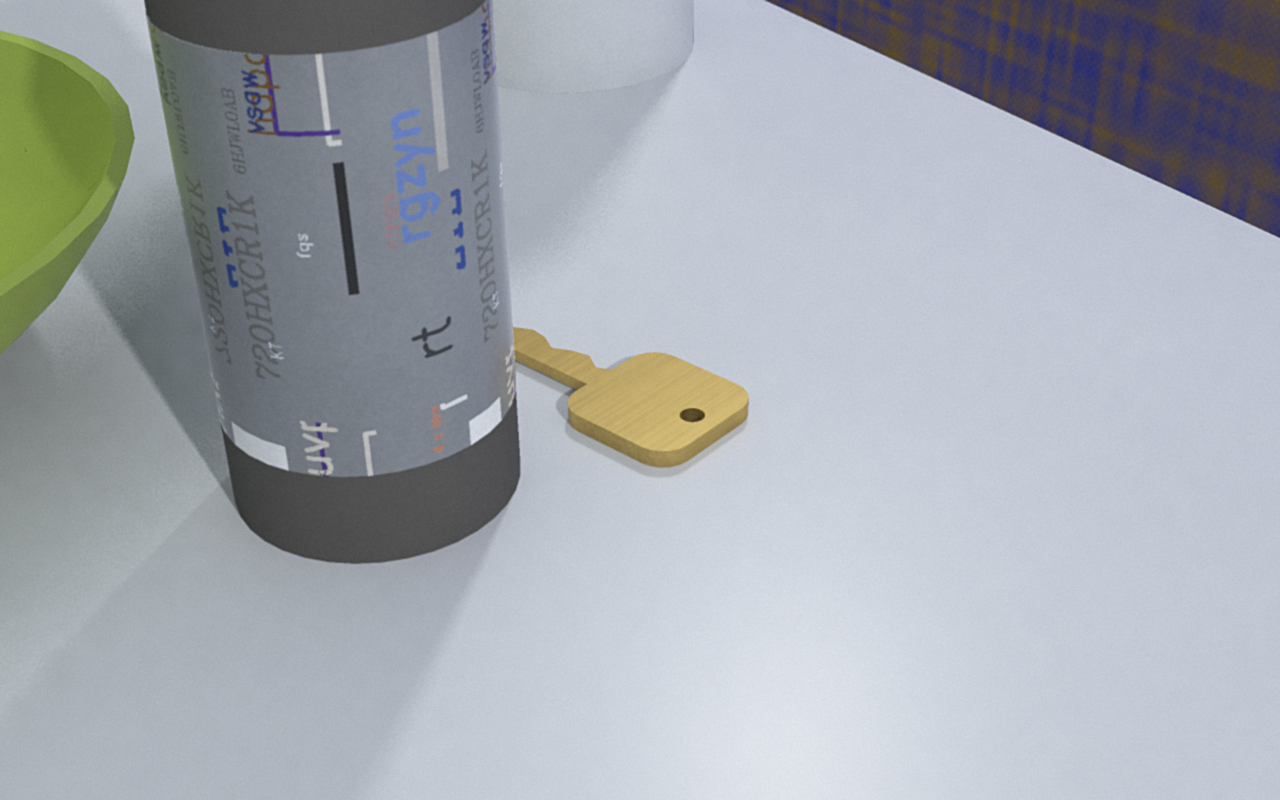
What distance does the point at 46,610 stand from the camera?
0.221 m

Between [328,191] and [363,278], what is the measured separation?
1.3cm

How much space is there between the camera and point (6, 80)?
30.1cm

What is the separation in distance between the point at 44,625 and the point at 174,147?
6.6 cm

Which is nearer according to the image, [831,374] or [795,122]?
[831,374]

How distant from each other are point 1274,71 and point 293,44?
0.923ft

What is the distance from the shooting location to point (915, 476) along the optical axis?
0.244m

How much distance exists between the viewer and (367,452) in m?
0.218

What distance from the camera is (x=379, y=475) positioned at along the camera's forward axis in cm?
22.0

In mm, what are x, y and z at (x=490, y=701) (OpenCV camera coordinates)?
(-19, 38, 205)

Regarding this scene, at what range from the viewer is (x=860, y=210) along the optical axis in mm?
318

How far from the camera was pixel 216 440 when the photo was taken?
25.4cm

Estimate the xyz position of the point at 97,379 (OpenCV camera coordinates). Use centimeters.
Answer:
(-8.9, -0.3, 26.9)

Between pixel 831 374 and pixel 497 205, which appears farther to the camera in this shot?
pixel 831 374

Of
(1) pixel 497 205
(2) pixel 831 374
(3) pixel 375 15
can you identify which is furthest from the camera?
(2) pixel 831 374

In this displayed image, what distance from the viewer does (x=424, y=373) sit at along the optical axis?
0.215 metres

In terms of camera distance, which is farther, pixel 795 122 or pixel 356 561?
pixel 795 122

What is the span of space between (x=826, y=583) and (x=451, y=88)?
0.273ft

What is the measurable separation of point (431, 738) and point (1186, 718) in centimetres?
9.3

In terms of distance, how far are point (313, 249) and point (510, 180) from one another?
5.26 inches

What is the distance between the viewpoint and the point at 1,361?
0.275 m

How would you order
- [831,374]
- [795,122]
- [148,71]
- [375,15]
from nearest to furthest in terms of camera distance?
1. [375,15]
2. [831,374]
3. [795,122]
4. [148,71]

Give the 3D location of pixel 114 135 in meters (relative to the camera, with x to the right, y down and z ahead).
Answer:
(-0.085, -0.043, 0.265)
